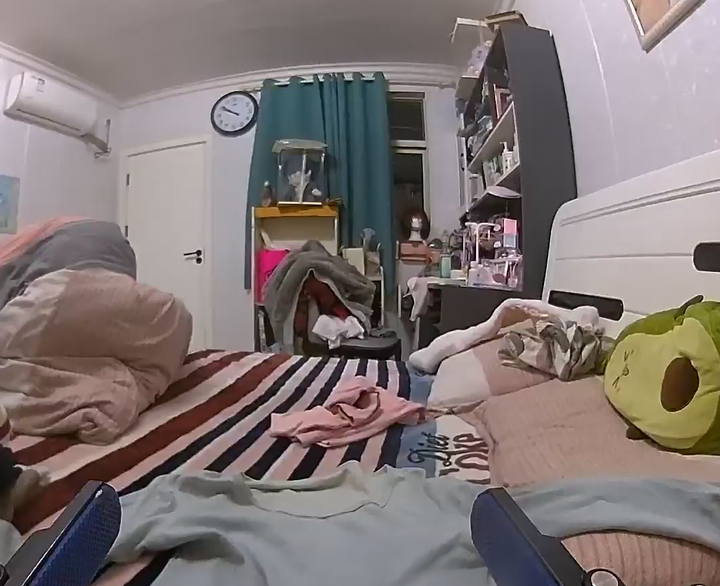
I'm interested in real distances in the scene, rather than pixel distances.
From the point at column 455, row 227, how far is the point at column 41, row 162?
320 cm
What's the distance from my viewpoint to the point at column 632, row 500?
32 cm
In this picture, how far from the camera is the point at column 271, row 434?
77 cm
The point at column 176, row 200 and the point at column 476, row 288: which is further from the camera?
the point at column 176, row 200
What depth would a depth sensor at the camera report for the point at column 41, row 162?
237 cm
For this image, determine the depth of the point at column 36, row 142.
228 cm
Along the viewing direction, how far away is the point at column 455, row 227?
319 cm
